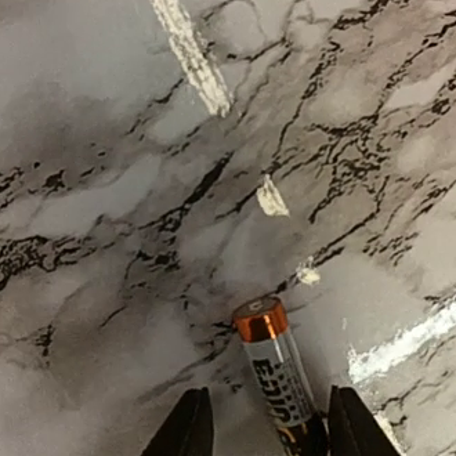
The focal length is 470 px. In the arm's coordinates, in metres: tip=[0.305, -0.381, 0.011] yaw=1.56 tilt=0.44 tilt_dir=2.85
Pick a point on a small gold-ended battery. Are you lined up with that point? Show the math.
Small gold-ended battery: at (261, 319)
Spot straight below the gripper: (270, 409)
Gap right in the picture ≈ -0.001 m
Gap up in the picture ≈ 0.023 m
Picture right, in the arm's axes = (cos(yaw), sin(yaw)) = (cos(1.56), sin(1.56)) = (0.011, 1.000)
Picture up, in the arm's axes = (-sin(yaw), cos(yaw)) = (-1.000, 0.011)
Move = gap right × picture right + gap up × picture up = -0.001 × (0.011, 1.000) + 0.023 × (-1.000, 0.011) = (-0.023, -0.001) m
New position = tip + move = (0.305, -0.381) + (-0.023, -0.001) = (0.282, -0.382) m
Length of the move = √((-0.023)² + (-0.001)²) = 0.023 m
Lined up (within 0.02 m)? 0.023 ≥ 0.02, so no
